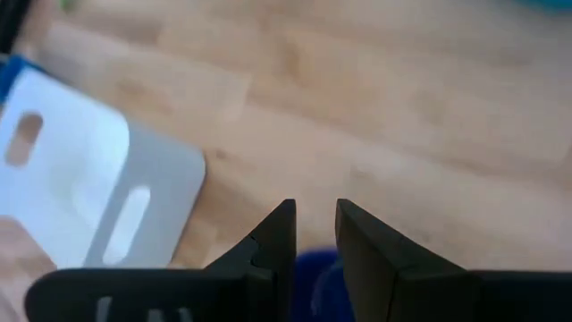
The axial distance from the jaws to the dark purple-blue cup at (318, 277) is 2.3 in.
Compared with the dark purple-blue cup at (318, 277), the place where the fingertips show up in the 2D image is higher.
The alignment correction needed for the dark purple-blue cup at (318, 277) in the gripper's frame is 0.4 in to the right and 3.4 in down.
